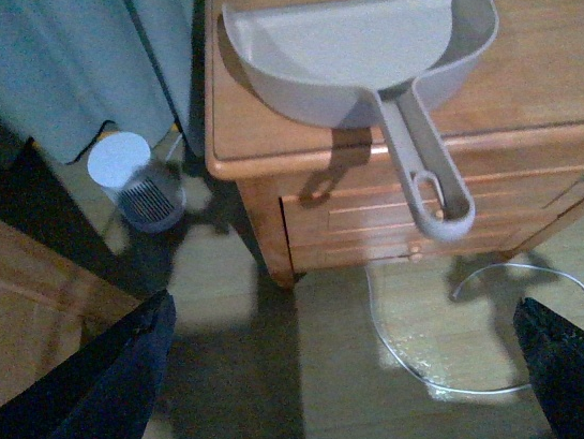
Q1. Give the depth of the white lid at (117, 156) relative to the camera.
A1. 75.0cm.

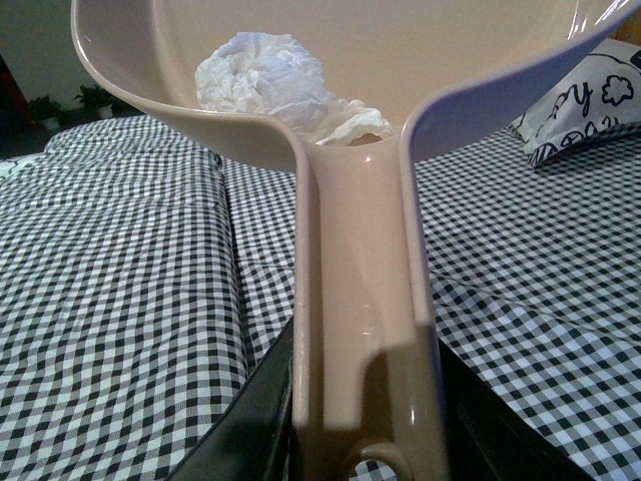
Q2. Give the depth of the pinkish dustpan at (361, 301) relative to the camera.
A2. 8.8cm.

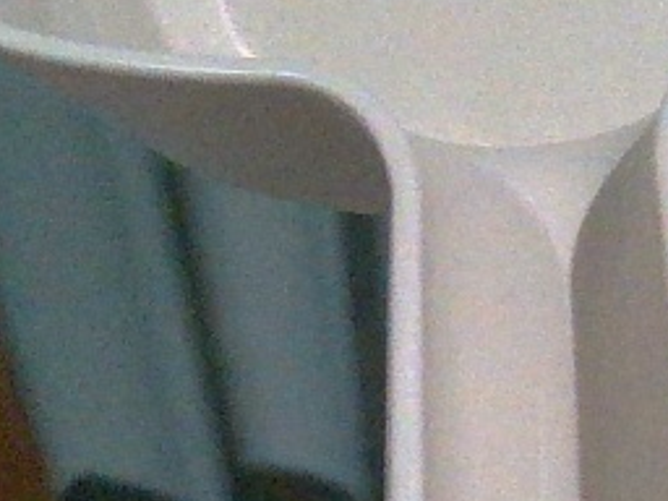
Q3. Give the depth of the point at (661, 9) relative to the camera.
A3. 18.0cm.

